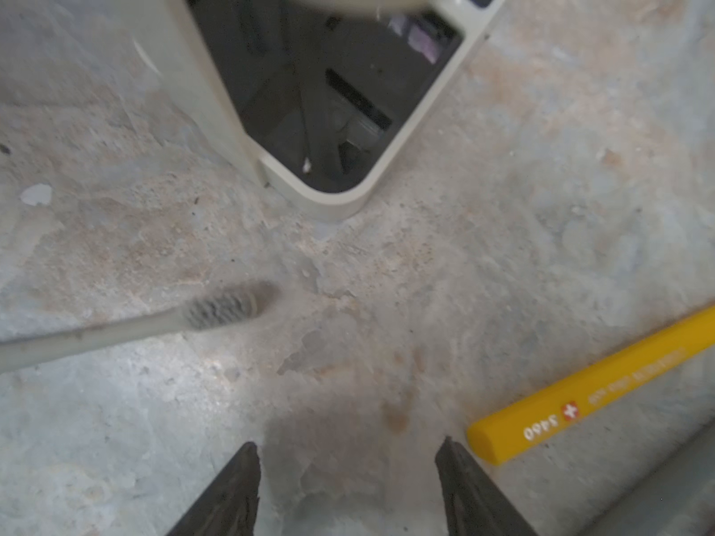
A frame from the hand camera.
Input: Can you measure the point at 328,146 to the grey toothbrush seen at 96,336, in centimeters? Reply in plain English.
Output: My estimate is 9.7 cm.
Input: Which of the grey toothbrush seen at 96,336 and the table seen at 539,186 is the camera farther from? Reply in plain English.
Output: the table
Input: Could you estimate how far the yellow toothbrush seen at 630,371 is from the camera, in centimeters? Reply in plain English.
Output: It's about 11.1 cm away.
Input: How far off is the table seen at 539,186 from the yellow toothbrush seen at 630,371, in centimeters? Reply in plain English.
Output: Just about 7.2 cm.
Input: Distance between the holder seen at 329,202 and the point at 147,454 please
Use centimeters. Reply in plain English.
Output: Roughly 10.0 cm.
